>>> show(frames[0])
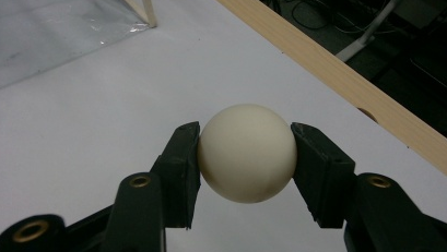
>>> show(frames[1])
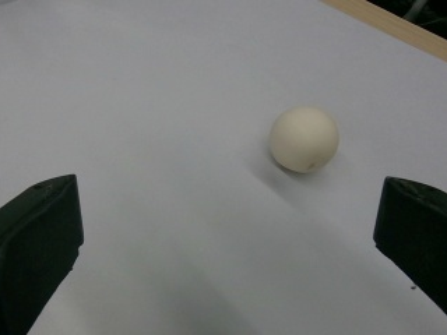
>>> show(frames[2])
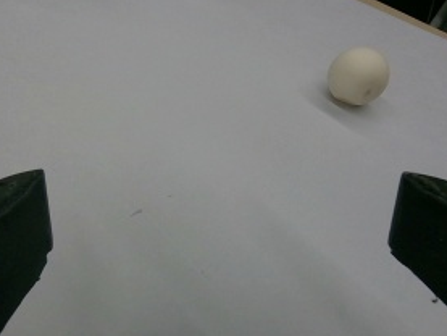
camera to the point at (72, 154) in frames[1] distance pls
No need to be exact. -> 18 centimetres
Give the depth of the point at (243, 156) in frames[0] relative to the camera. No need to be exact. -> 8 centimetres
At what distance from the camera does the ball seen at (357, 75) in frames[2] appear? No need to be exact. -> 24 centimetres
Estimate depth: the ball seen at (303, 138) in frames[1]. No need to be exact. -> 17 centimetres
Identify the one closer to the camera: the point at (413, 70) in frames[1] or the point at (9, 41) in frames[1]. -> the point at (9, 41) in frames[1]
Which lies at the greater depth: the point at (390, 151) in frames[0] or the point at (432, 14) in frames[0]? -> the point at (432, 14) in frames[0]
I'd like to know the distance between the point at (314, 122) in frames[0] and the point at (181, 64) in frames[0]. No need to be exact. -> 18 centimetres
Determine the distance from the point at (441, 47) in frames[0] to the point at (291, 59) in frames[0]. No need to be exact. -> 81 centimetres
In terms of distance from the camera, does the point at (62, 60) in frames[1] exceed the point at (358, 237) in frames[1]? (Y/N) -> Y
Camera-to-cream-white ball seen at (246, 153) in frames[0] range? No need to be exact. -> 8 centimetres
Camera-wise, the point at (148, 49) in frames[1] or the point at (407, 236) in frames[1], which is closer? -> the point at (407, 236) in frames[1]
